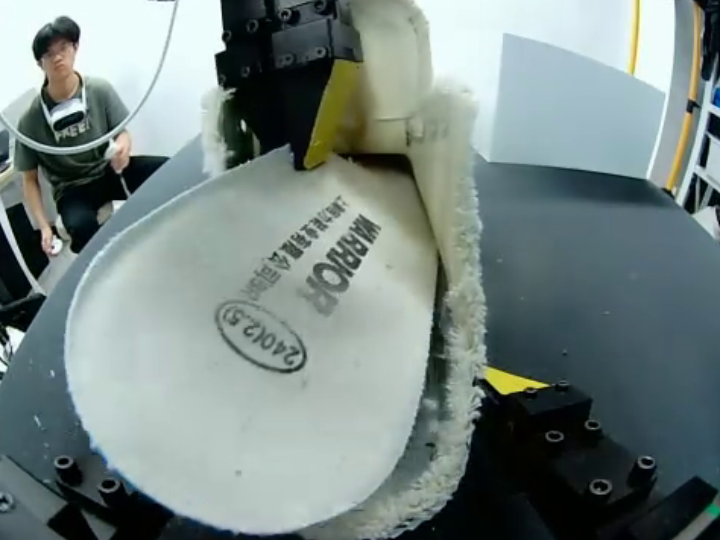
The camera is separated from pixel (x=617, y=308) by 14.6 cm.
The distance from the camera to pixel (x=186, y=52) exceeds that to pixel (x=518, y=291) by 90.3 cm.
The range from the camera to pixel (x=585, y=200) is 24.8 cm.
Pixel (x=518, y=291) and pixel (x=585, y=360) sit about 5.5 cm from each other.
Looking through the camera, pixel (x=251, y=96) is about 9.3 cm away.
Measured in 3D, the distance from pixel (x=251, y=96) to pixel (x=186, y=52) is 155.6 cm.
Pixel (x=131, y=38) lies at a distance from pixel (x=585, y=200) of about 184.0 cm.
